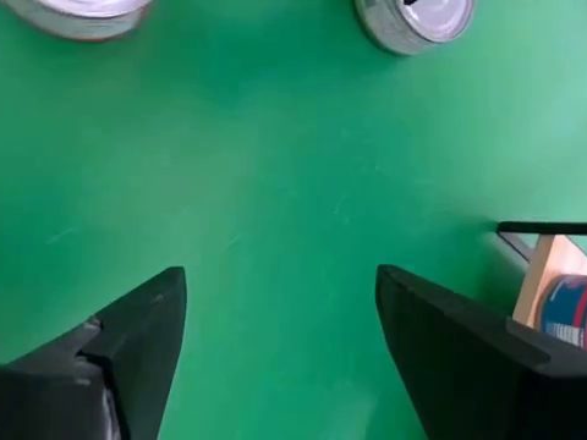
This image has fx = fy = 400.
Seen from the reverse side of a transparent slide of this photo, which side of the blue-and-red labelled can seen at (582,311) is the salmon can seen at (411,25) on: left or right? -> right
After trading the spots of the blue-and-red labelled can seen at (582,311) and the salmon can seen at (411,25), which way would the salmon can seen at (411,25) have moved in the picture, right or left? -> right
